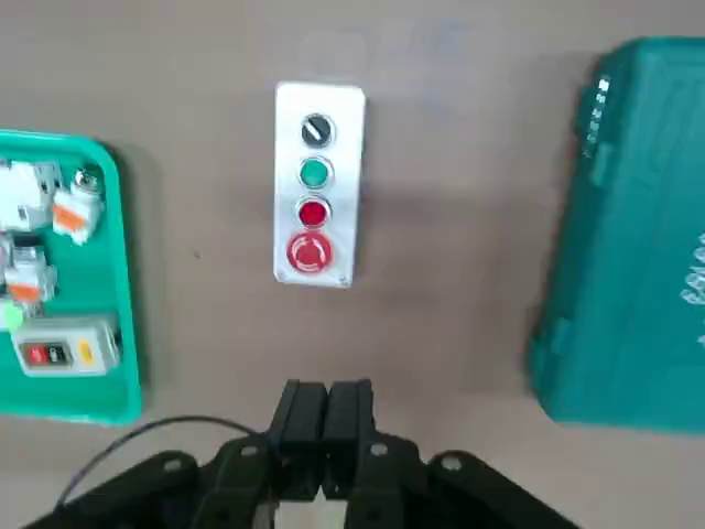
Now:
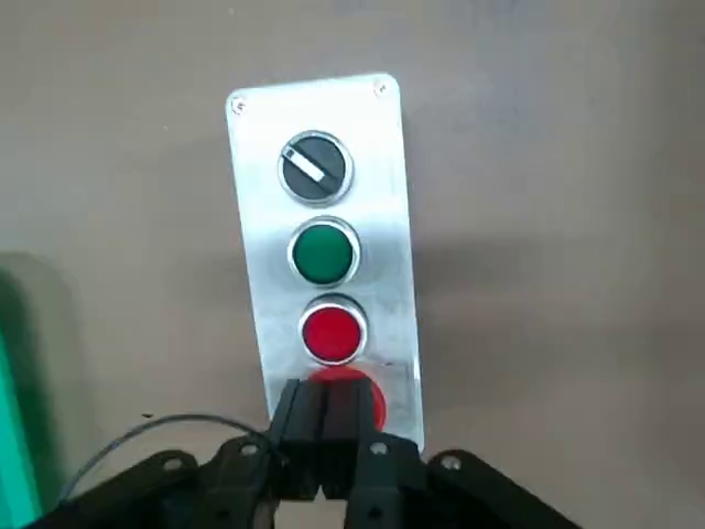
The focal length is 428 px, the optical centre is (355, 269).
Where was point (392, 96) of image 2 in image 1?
[361, 102]
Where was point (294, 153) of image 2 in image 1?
[308, 124]
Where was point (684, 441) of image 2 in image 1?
[500, 315]
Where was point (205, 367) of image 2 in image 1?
[235, 231]
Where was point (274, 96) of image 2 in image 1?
[302, 90]
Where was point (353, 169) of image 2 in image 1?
[335, 134]
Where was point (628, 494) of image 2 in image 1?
[465, 341]
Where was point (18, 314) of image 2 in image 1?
[124, 181]
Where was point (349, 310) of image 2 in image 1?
[323, 204]
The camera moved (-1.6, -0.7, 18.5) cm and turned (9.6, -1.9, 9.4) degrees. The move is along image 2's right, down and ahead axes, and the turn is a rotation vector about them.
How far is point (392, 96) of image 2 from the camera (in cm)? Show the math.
In image 1: (361, 102)
Lens distortion: small
Without the rotation = (361, 102) rotated by (-9.6, 1.9, -9.4) degrees = (354, 180)
Parallax in y = 180 − 96 = 84 px
Pixels from centre = 180 − 269 = -89 px
Depth = (focal length × move down − pixels from centre × move ahead) ÷ parallax = (428 × (-0.7) − (-89) × 18.5) ÷ 84 = (-299.6 − (-1646.5)) ÷ 84 = 1346.9 ÷ 84 = 16.0 cm
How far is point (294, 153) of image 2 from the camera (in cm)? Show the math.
In image 1: (308, 124)
Lens distortion: small
Without the rotation = (308, 124) rotated by (-9.6, 1.9, -9.4) degrees = (308, 208)
Parallax in y = 208 − 153 = 55 px
Pixels from centre = 208 − 269 = -61 px
Depth = (focal length × move down − pixels from centre × move ahead) ÷ parallax = (428 × (-0.7) − (-61) × 18.5) ÷ 55 = (-299.6 − (-1128.5)) ÷ 55 = 828.9 ÷ 55 = 15.1 cm
